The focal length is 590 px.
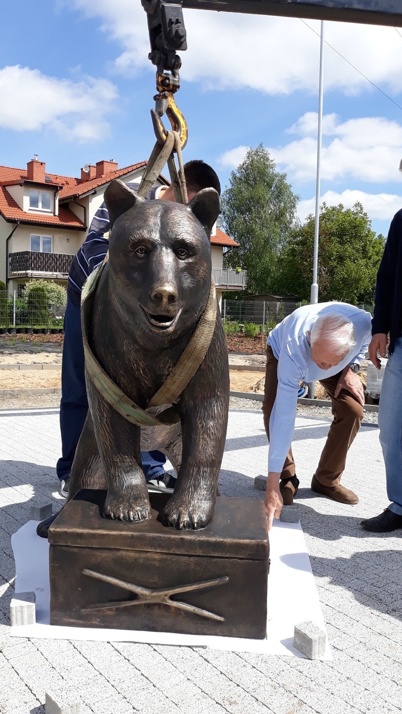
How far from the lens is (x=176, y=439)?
2463 mm

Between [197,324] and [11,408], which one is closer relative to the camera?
[197,324]

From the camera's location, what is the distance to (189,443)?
199 centimetres

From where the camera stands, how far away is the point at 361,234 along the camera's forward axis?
105 feet

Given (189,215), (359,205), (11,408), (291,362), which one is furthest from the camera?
(359,205)

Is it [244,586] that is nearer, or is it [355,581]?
[244,586]

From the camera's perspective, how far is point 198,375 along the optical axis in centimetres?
194

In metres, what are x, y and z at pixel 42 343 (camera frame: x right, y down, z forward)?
(-4.59, -0.39, 17.21)

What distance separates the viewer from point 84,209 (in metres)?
24.9

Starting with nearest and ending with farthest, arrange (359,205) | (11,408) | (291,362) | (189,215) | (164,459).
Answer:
(189,215) < (291,362) < (164,459) < (11,408) < (359,205)

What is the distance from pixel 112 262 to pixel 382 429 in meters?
2.00

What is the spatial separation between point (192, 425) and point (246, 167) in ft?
114

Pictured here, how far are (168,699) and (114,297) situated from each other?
3.66ft

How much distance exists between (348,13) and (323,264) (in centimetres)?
3121

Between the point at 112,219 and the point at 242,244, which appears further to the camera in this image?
the point at 242,244

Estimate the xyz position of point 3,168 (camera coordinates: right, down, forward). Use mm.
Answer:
(-9092, -8680, 27340)

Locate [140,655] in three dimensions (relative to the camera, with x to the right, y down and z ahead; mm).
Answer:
(-181, 888, 1764)

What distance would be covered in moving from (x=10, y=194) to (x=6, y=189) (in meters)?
0.43

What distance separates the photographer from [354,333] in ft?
9.48

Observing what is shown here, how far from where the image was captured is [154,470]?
3543 mm

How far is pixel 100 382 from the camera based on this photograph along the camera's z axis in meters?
1.96

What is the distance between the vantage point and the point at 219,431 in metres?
2.02

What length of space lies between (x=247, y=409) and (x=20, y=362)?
6.49 metres
